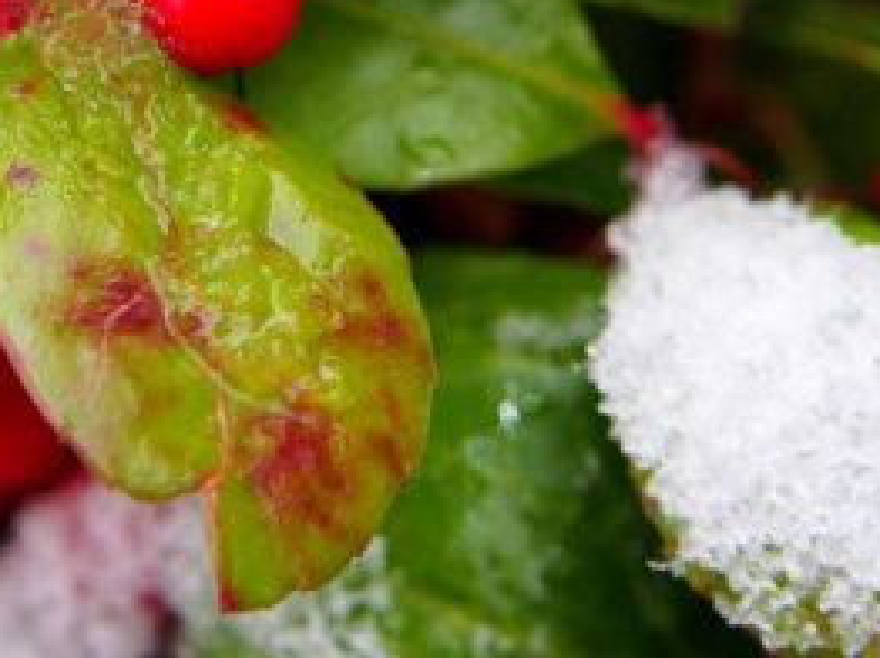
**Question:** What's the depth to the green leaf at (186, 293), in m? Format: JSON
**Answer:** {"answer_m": 0.146}

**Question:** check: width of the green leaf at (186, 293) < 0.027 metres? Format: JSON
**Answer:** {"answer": true}

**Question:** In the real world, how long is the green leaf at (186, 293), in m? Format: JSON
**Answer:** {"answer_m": 0.027}

